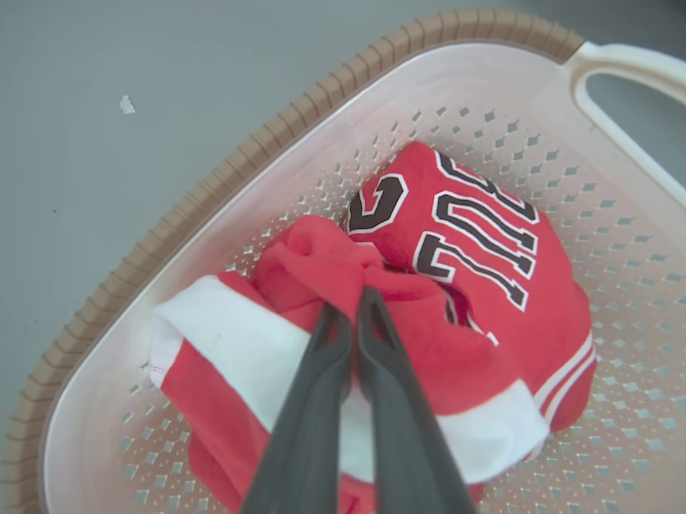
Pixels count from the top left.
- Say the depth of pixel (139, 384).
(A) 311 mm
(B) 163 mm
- B
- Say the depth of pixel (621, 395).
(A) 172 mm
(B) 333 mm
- A
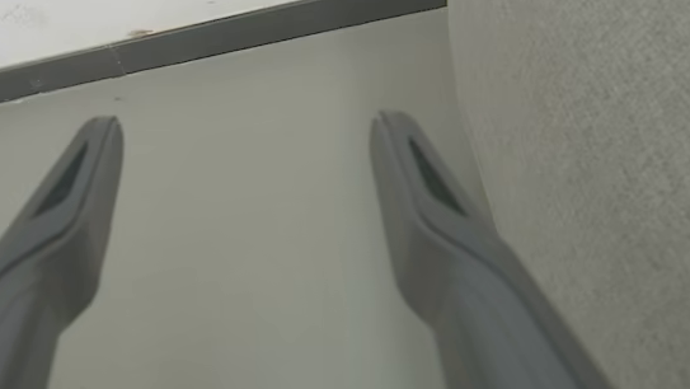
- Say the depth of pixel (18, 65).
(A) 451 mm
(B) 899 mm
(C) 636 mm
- C
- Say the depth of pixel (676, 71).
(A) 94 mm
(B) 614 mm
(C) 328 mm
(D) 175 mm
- D
